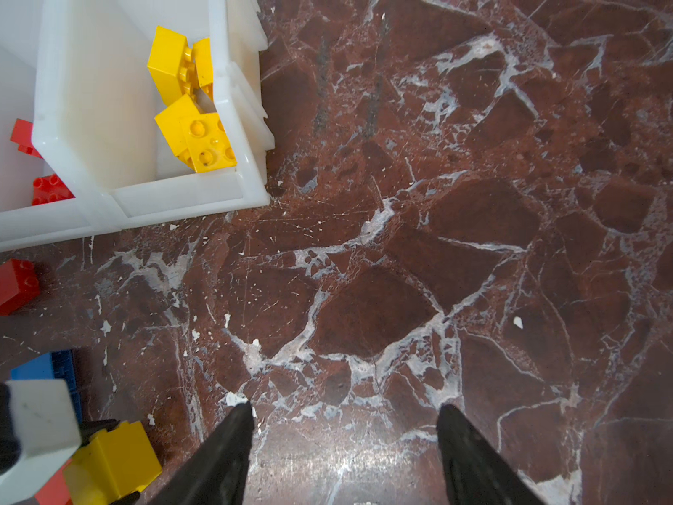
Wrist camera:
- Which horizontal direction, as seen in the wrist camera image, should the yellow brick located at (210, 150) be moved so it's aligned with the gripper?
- Right
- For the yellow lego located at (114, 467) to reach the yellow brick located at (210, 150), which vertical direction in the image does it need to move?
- Up
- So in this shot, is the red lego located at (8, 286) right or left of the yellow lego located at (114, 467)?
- Left
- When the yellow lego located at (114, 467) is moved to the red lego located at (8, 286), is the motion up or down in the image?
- Up
